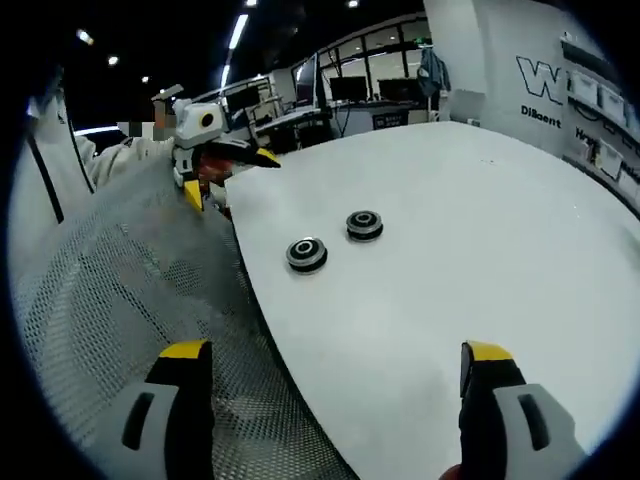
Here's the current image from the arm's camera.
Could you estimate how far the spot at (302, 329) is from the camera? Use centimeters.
I'd estimate 17.1 cm.
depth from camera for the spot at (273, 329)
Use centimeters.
Roughly 17.4 cm.
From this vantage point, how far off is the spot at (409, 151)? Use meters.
It's 0.490 m away.
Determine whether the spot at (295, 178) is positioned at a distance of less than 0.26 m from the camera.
No
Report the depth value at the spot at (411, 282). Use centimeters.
Roughly 19.3 cm.
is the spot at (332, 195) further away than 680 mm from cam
No
